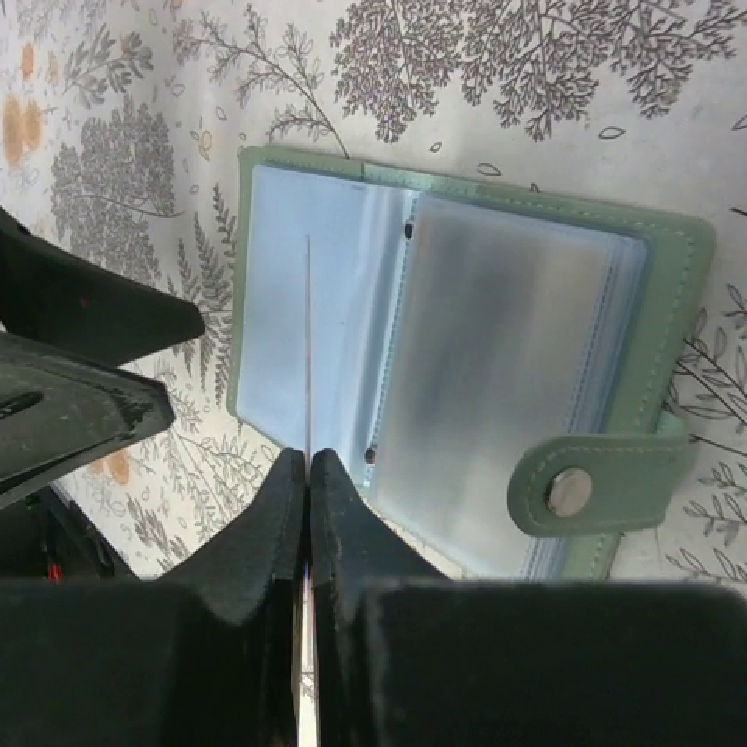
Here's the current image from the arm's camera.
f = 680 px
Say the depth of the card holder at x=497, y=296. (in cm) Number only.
16.6
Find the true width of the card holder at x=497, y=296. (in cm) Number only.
10.0
